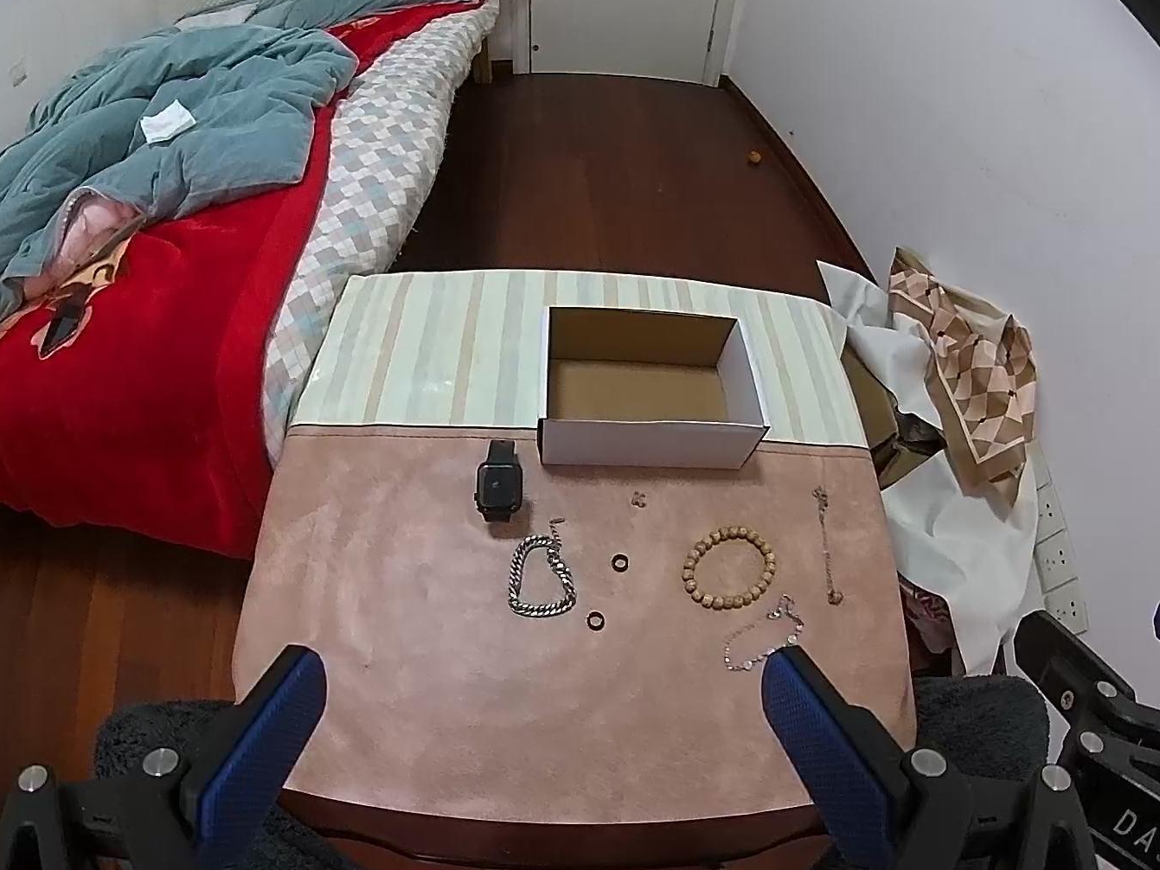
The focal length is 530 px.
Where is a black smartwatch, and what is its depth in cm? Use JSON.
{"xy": [499, 492], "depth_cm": 39.3}
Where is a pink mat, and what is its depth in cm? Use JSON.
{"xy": [382, 600], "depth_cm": 39.9}
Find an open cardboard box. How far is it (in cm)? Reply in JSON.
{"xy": [649, 442], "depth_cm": 41.5}
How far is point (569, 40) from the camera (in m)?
1.662
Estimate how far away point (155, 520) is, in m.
0.581
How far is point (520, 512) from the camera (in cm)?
43.4
